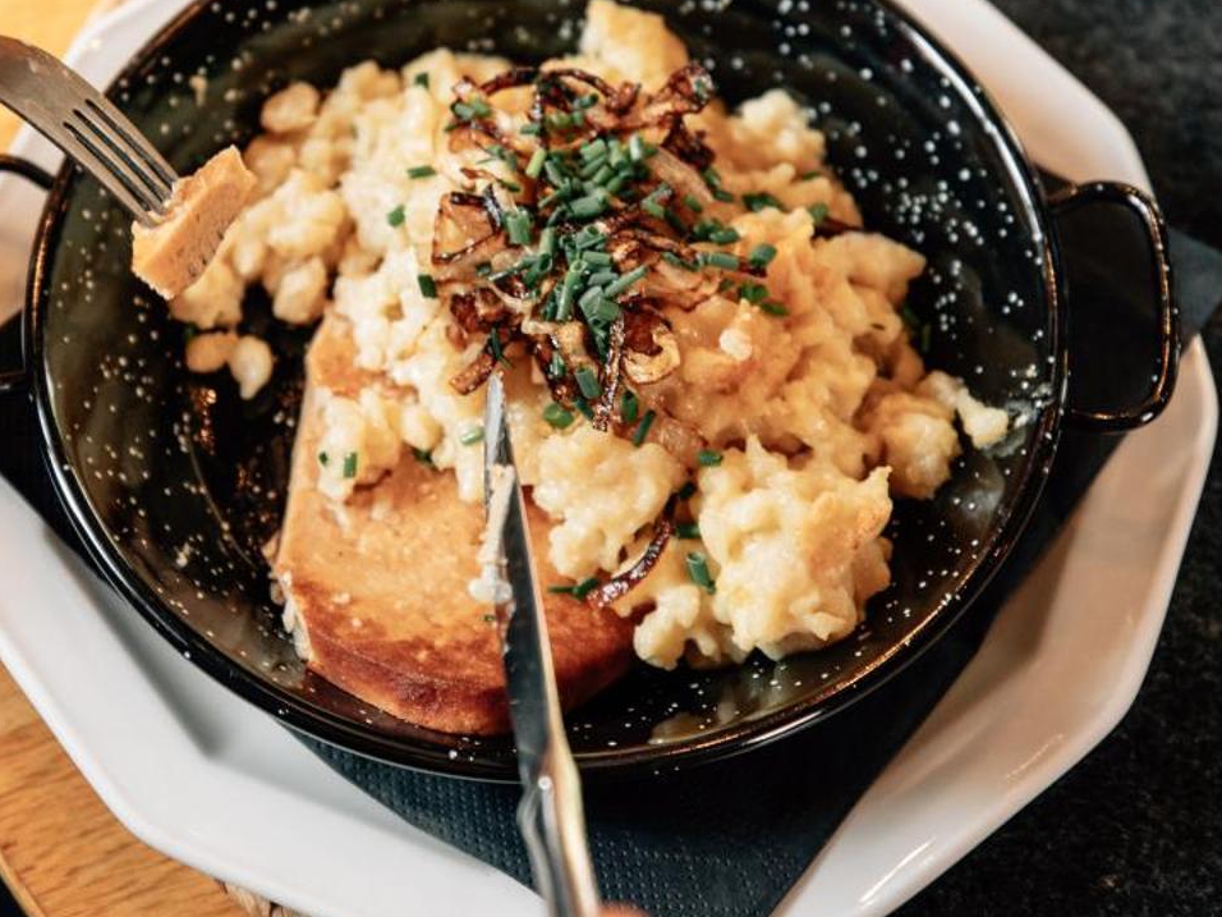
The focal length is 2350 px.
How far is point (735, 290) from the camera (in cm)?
47.2
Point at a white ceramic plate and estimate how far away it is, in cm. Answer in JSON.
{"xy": [376, 854], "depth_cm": 45.9}
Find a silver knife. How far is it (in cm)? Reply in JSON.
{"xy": [532, 698], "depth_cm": 40.6}
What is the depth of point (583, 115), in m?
0.499
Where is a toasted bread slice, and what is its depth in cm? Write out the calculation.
Position in the image: (412, 583)
Opposite edges: (299, 420), (565, 701)
Apparent size = sqrt((565 - 299)^2 + (701 - 420)^2) = 387 px
Physical size ≈ 8.0 cm
Depth = focal length * physical size / apparent size = 2350 * 8.0 / 387 = 48.6 cm
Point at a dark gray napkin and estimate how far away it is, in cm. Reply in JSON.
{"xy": [775, 788], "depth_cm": 46.4}
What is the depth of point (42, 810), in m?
0.484
